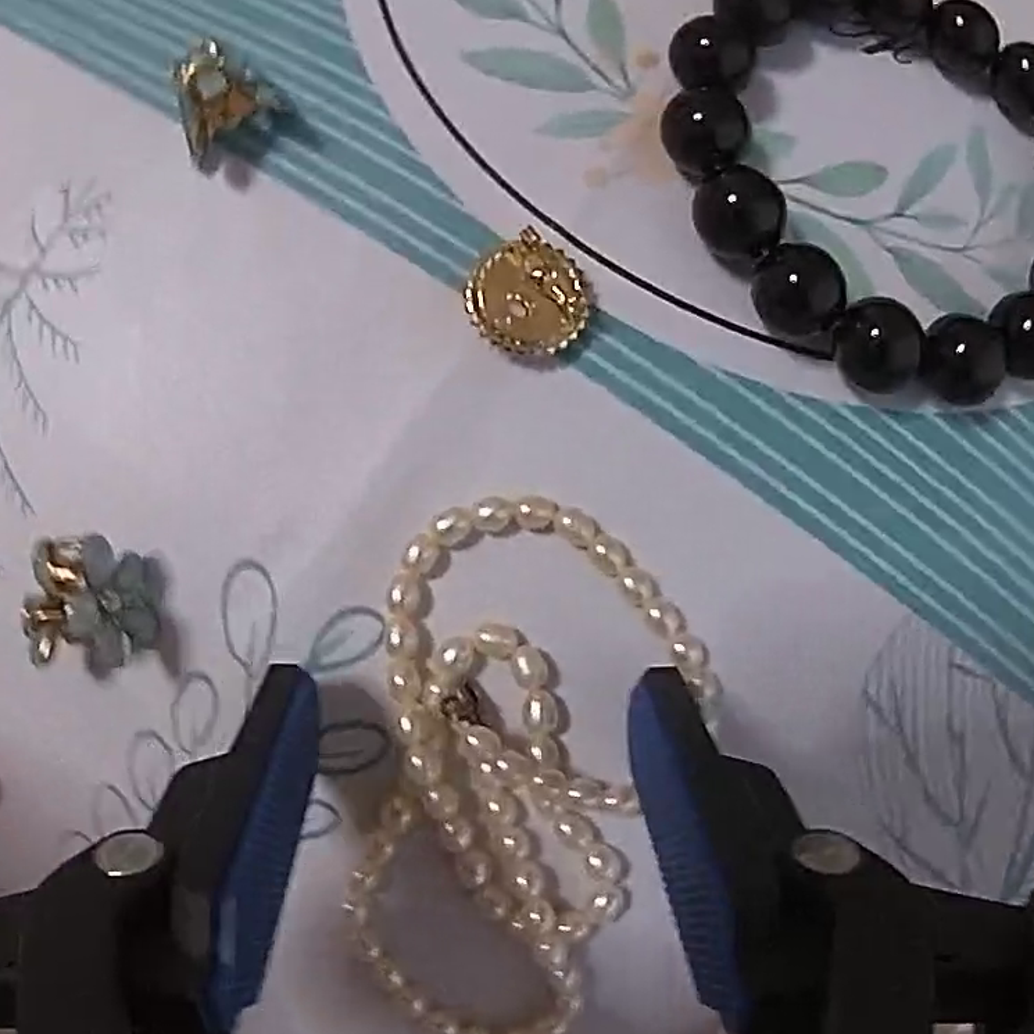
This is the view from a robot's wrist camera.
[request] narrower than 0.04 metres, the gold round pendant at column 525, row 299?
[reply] Yes
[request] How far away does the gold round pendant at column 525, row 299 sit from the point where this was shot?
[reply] Approximately 129 millimetres
